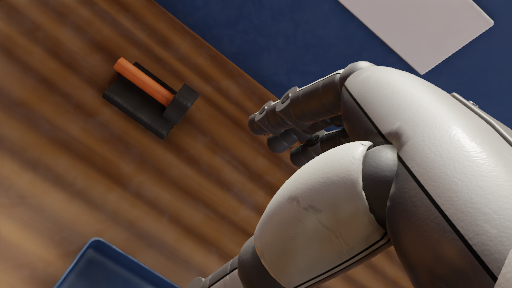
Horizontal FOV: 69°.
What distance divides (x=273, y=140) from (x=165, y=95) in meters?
0.358

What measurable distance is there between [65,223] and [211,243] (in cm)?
17.7

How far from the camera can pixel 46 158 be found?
42.8cm

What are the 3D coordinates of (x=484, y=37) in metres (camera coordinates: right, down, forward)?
(0.410, -0.191, 0.667)

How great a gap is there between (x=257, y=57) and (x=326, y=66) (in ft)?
0.522

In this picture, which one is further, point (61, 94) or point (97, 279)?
point (61, 94)

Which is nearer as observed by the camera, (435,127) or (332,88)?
(435,127)

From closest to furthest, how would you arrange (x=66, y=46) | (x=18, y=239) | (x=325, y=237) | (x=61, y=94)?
(x=325, y=237) < (x=18, y=239) < (x=61, y=94) < (x=66, y=46)

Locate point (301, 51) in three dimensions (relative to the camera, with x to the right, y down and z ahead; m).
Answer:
(0.099, -0.201, 0.806)

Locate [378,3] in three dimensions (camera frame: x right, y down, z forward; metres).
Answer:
(0.223, -0.255, 0.675)

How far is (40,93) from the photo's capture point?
46.0 centimetres

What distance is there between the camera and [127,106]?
50.2cm

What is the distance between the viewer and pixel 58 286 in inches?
14.49

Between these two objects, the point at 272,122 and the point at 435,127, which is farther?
the point at 272,122

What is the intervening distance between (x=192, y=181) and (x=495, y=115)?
25.04 inches

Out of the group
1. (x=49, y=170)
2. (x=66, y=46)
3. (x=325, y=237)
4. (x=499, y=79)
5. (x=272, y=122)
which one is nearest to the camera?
(x=325, y=237)

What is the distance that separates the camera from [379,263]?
0.643 metres

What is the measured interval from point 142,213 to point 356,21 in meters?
0.536

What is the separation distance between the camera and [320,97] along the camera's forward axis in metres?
0.129

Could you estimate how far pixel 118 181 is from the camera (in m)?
0.461

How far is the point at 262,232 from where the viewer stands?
0.090 meters

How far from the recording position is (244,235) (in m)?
0.522

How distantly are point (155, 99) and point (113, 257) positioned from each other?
0.228m
